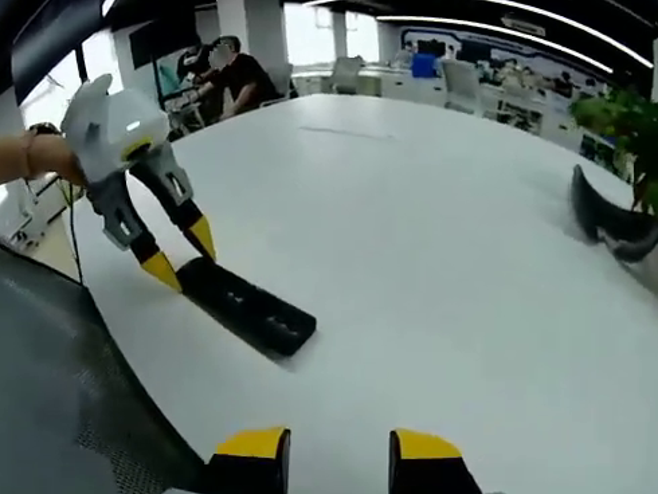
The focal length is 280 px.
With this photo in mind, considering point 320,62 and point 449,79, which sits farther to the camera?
point 320,62

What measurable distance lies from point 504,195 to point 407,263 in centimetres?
23.9

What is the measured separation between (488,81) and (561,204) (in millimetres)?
4014

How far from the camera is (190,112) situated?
193.2 cm

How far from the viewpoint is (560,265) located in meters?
0.243

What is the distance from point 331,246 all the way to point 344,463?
199 mm

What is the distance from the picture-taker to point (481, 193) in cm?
36.3

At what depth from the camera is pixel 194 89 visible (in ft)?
5.908

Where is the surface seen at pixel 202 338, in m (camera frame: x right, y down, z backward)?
(-0.102, 0.070, -0.202)

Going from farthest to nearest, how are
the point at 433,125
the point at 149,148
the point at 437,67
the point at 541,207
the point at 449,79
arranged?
the point at 437,67, the point at 449,79, the point at 433,125, the point at 541,207, the point at 149,148

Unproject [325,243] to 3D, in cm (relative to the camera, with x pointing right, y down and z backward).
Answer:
(-0.3, -0.3, -28.6)

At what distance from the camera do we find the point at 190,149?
25.65 inches

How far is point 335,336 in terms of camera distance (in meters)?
0.198

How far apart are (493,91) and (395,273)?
109.47 inches

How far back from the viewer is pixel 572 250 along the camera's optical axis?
0.861ft

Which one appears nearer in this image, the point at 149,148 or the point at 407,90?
the point at 149,148

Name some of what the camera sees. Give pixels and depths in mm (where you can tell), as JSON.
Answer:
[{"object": "remote", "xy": [245, 309], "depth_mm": 210}, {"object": "headset", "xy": [613, 215]}]

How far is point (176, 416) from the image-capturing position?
0.484 feet
